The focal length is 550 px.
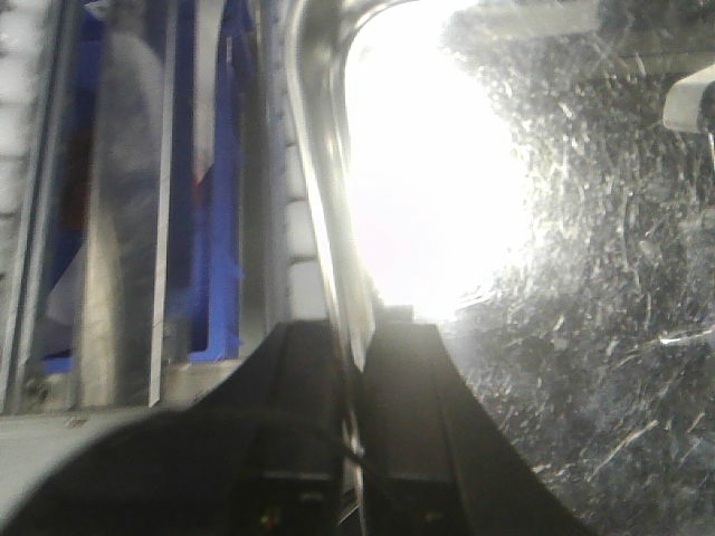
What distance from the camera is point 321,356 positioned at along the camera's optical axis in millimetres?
101

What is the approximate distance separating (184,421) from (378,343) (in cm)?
4.6

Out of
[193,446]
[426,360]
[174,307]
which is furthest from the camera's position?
[174,307]

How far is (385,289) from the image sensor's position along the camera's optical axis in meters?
0.194

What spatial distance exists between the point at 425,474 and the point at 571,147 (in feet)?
0.492

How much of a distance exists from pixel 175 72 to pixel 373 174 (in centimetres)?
16.0

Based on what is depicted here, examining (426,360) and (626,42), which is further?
(626,42)

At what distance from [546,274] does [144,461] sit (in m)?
0.158

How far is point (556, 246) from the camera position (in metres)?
0.190

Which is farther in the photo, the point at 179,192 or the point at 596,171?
the point at 179,192

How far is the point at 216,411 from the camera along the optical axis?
0.254ft

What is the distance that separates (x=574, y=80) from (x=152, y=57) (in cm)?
21.4

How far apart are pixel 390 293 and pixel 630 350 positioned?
0.084 m

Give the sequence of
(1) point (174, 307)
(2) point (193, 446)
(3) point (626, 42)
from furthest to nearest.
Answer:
(1) point (174, 307) > (3) point (626, 42) > (2) point (193, 446)

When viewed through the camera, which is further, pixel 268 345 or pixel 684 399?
pixel 684 399

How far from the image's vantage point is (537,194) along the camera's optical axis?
0.627 feet

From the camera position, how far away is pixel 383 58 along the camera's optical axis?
0.190 m

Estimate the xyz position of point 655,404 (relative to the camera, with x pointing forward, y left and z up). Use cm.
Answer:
(19.1, -10.7, -5.5)

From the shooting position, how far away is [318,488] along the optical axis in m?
0.076

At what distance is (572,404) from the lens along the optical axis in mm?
189

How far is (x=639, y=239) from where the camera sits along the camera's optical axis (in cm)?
19.1

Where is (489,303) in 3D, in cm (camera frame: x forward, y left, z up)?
(19.1, -5.0, -2.0)

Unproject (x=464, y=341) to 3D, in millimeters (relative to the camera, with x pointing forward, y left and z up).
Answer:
(189, -41, -33)
